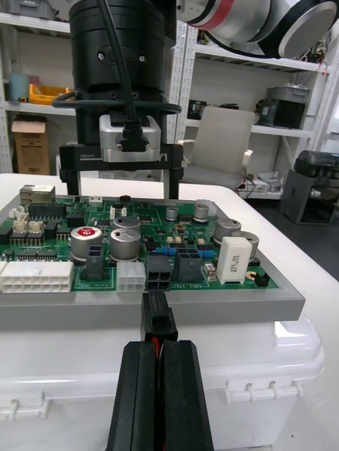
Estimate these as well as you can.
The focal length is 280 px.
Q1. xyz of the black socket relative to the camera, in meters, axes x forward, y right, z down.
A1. (0.133, -0.004, 0.023)

